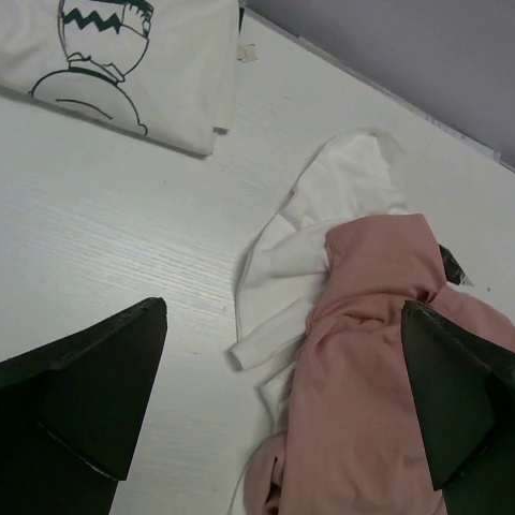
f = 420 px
(1) How far ahead, along the approach direction, is the white cloth at pixel 146,67 from the gripper fingers?
Solution: ~0.312 metres
(2) Does reaching the white cloth at pixel 146,67 mean moving the hand left or right?
Solution: left
